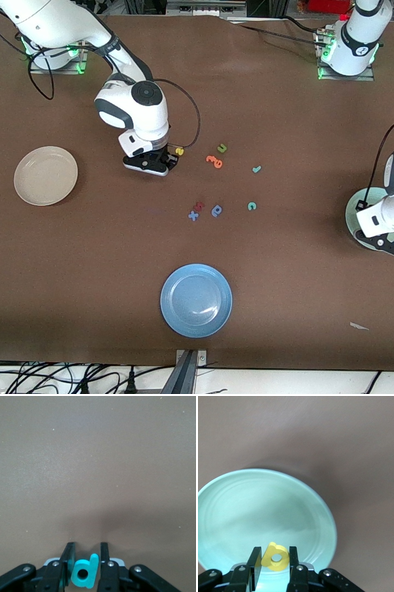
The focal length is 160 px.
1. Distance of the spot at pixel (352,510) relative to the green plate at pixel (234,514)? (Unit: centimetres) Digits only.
16.0
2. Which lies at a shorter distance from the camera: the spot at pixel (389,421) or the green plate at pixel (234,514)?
spot at pixel (389,421)
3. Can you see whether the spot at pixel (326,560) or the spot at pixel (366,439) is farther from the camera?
spot at pixel (326,560)
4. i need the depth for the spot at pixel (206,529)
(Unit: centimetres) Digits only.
21.5
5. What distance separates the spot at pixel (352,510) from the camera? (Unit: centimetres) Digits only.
21.7
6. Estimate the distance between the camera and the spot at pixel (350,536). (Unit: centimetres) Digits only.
23.2
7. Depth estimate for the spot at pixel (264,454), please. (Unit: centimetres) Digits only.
19.0
